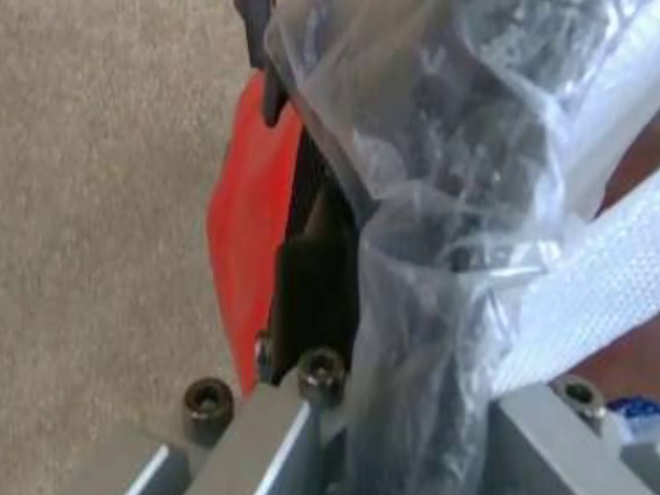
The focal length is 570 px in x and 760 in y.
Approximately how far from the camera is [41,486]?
0.379 metres

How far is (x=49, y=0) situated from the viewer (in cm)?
41.5

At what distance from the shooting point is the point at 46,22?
41.2 centimetres

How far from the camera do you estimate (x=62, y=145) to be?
0.408m

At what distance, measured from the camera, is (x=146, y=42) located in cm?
44.4

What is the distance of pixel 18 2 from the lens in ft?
1.328

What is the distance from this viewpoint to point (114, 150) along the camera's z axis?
42.4 cm
